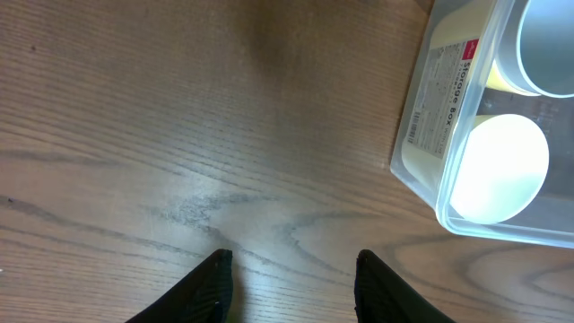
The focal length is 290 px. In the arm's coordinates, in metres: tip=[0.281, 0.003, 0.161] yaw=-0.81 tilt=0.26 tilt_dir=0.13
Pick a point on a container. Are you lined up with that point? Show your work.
Container: at (449, 97)
Where the gripper would land: (258, 155)
Offset right in the image ≈ 0.127 m
Offset up in the image ≈ 0.053 m
Image right, in the arm's axes = (cos(yaw), sin(yaw)) = (cos(-0.81), sin(-0.81)) = (0.689, -0.724)
Image up, in the arm's axes = (-sin(yaw), cos(yaw)) = (0.724, 0.689)
Move = offset right × image right + offset up × image up = 0.127 × (0.689, -0.724) + 0.053 × (0.724, 0.689) = (0.126, -0.055) m
Goal = tip + move = (0.281, 0.003) + (0.126, -0.055) = (0.407, -0.052) m
Distance to move = √(0.126² + (-0.055)²) = 0.137 m
Lined up (within 0.02 m)? 0.137 ≥ 0.02, so no
